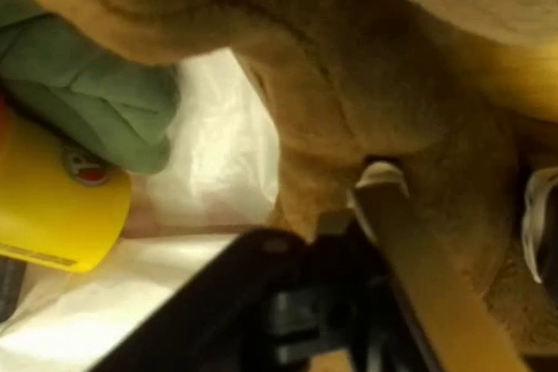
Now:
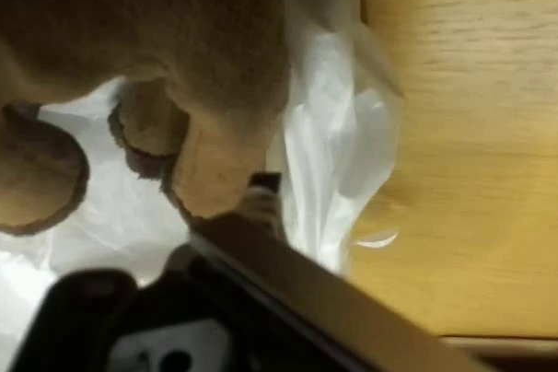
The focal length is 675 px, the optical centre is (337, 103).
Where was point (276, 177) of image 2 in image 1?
on the gripper
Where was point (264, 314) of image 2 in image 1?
on the gripper
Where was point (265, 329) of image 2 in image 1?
on the gripper
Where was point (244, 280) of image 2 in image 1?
on the gripper
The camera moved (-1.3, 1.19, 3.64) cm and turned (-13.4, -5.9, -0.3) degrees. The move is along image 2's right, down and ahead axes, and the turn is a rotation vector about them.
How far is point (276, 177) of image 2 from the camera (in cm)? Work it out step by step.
In image 1: it moves with the camera, so can't triangulate
Estimated depth: about 15.2 cm
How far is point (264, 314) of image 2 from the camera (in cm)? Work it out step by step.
In image 1: it moves with the camera, so can't triangulate
Estimated depth: about 9.5 cm
